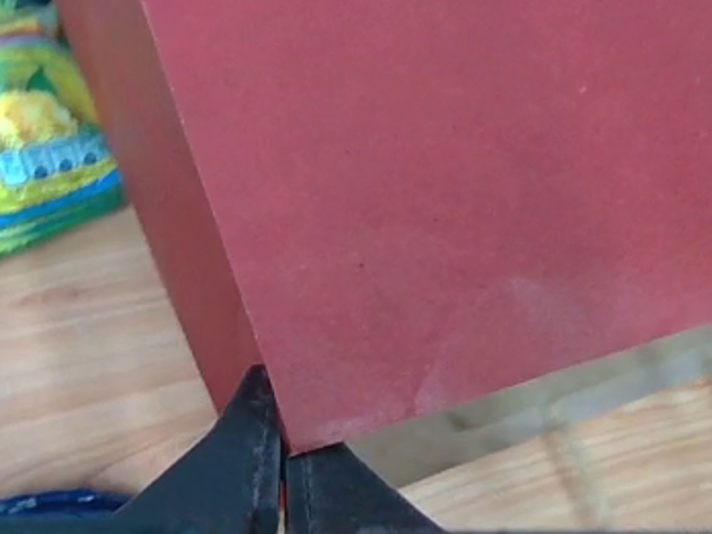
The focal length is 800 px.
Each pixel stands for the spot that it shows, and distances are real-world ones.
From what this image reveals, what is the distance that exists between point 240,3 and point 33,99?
0.16 m

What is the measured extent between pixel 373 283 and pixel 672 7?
83 millimetres

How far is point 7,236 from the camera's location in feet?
0.87

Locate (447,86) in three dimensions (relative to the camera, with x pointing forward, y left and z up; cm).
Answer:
(13.9, -1.5, 3.1)

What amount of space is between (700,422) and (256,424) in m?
0.24

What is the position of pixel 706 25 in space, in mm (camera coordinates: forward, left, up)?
(157, -66, 45)

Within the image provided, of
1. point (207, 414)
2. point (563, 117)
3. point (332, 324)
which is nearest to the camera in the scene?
point (332, 324)

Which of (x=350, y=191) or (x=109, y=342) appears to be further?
(x=109, y=342)

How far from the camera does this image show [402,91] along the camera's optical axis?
0.14 m

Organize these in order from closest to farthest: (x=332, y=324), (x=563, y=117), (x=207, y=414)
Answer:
1. (x=332, y=324)
2. (x=563, y=117)
3. (x=207, y=414)

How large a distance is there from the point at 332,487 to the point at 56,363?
0.679 ft

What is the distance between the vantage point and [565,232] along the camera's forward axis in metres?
0.14

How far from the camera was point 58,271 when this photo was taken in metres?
0.28

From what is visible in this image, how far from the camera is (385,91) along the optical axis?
136mm

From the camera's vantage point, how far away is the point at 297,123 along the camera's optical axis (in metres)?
0.13

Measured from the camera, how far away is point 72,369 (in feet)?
0.89

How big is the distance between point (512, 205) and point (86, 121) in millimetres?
187

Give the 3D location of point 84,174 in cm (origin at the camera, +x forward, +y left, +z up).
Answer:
(26.6, 9.2, 3.1)

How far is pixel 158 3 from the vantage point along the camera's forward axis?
13.2 cm

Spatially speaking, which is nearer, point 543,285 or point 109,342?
point 543,285

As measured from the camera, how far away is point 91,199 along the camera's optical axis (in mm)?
272

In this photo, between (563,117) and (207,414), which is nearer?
(563,117)

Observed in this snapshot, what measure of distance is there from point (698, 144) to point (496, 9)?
0.142 feet
